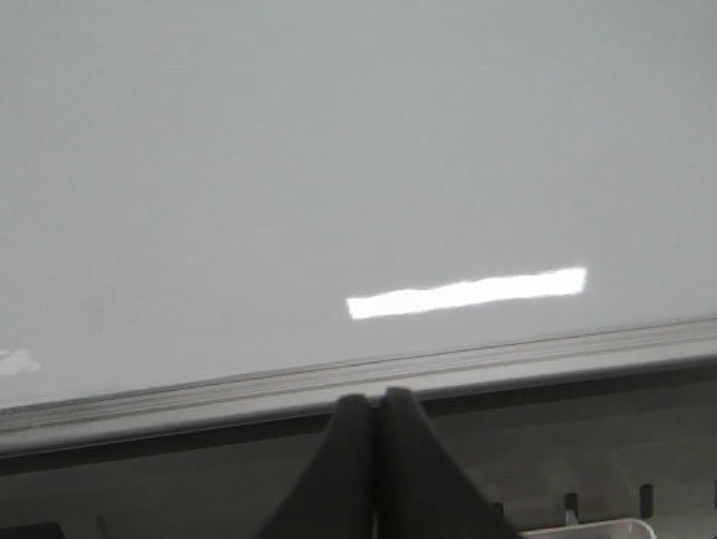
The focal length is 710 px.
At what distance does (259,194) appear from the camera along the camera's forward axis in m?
0.33

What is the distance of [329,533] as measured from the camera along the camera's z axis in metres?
0.08

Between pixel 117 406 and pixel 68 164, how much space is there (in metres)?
0.12

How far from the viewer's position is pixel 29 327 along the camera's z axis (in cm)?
33.7

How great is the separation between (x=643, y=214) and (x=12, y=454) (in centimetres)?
30.0

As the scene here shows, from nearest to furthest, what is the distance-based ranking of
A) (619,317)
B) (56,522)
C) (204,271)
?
(619,317)
(204,271)
(56,522)

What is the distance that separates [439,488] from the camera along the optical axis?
84mm

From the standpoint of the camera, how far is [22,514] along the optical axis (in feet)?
1.25

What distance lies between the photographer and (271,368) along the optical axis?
324 millimetres

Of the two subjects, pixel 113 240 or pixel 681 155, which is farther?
pixel 113 240

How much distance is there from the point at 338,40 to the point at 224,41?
55 mm

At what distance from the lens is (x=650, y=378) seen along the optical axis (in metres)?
0.31

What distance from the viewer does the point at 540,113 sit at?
12.71 inches

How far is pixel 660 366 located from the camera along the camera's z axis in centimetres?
30.4

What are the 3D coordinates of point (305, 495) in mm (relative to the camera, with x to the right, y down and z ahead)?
(-6, 26, 84)

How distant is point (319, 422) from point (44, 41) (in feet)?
0.74

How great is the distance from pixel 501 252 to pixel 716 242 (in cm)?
9.2

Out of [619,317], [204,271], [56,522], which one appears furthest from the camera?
[56,522]

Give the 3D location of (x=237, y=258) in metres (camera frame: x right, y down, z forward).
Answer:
(-0.055, -0.005, 0.330)

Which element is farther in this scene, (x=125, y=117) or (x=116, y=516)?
(x=116, y=516)

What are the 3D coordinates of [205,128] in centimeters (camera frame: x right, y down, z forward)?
(-7.2, -6.7, 33.9)
